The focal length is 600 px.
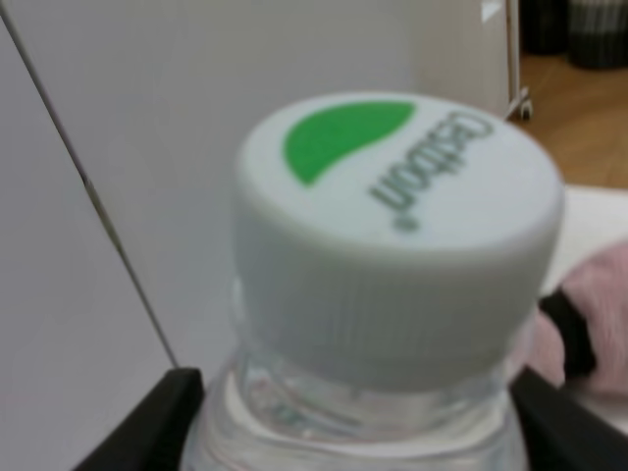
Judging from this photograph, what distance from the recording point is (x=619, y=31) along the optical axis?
1.97 metres

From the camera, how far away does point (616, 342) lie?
0.37 meters

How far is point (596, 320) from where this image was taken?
1.229ft
